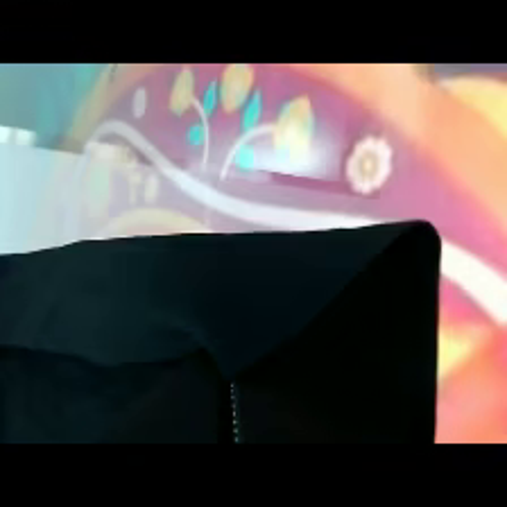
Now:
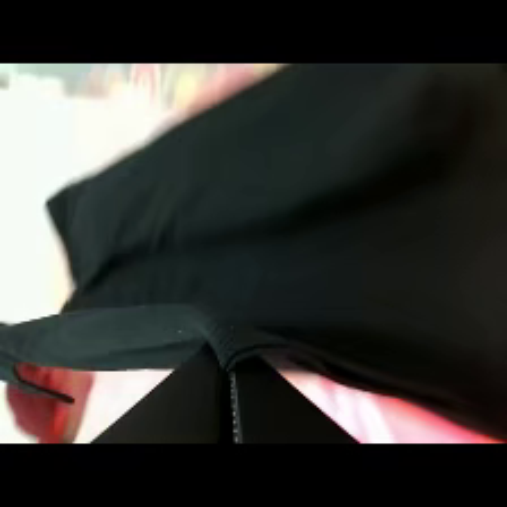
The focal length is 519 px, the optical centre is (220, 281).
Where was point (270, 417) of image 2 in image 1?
on the gripper
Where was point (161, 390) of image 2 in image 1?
on the gripper
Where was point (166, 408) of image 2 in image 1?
on the gripper
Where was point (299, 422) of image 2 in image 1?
on the gripper
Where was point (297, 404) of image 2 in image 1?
on the gripper
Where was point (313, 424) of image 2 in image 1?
on the gripper
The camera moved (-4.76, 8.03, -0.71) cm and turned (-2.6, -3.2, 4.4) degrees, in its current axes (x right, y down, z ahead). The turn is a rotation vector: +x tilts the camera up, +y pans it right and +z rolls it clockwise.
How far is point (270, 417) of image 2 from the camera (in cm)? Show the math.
Same point in image 1: it moves with the camera, so can't triangulate
Estimated depth ≈ 13.3 cm
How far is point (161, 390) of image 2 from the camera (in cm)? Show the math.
Same point in image 1: it moves with the camera, so can't triangulate
Estimated depth ≈ 14.6 cm
